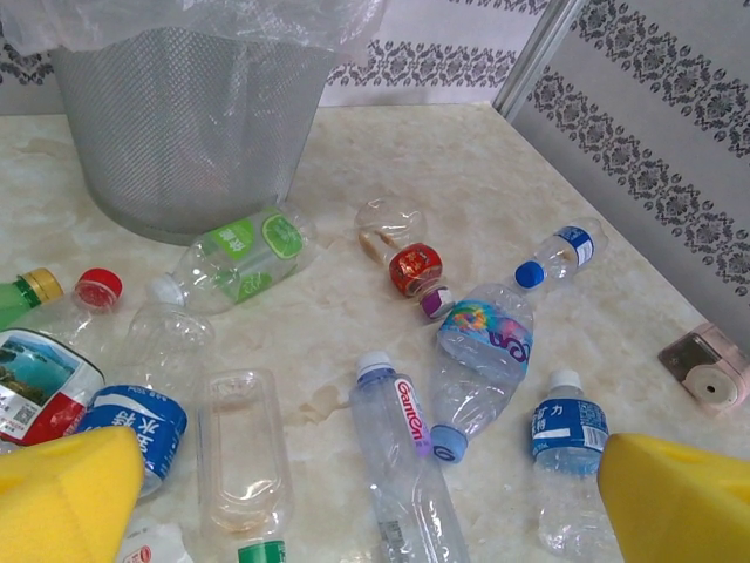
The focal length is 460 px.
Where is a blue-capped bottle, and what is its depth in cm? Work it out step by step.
Pixel: (568, 251)
Edges: (548, 238), (574, 273)
Size in the image = sqrt((574 - 548)^2 + (273 - 238)^2) = 44 px
Physical size ≈ 5.4 cm
Distance = focal length * physical size / size in the image = 460 * 5.4 / 44 = 56.5 cm
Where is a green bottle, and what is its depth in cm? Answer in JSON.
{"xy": [35, 287], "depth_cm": 33.7}
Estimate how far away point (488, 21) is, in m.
0.730
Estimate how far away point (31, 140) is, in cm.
47.8
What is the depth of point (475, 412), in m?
0.394
